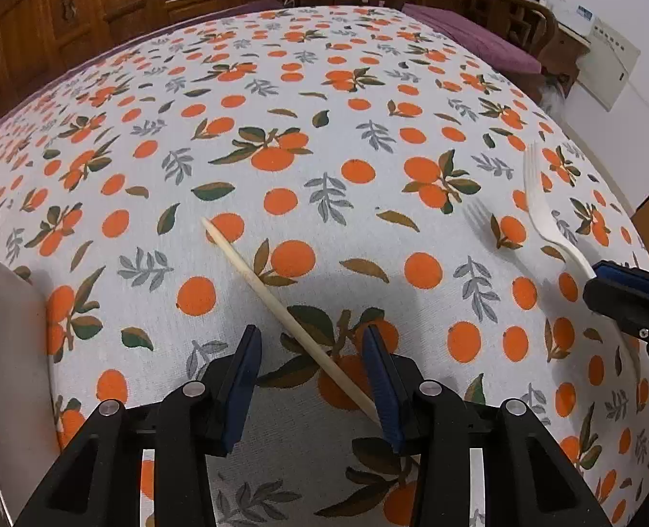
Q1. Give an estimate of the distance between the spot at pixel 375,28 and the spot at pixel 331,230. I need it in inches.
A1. 14.7 inches

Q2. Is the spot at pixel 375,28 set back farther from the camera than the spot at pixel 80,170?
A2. yes

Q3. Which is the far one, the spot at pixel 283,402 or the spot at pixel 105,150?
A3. the spot at pixel 105,150

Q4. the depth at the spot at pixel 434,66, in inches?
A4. 10.7 inches

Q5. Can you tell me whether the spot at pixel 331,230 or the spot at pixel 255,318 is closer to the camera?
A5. the spot at pixel 255,318

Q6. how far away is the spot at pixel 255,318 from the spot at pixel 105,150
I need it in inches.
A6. 8.0 inches

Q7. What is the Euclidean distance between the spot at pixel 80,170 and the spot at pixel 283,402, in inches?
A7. 9.4 inches

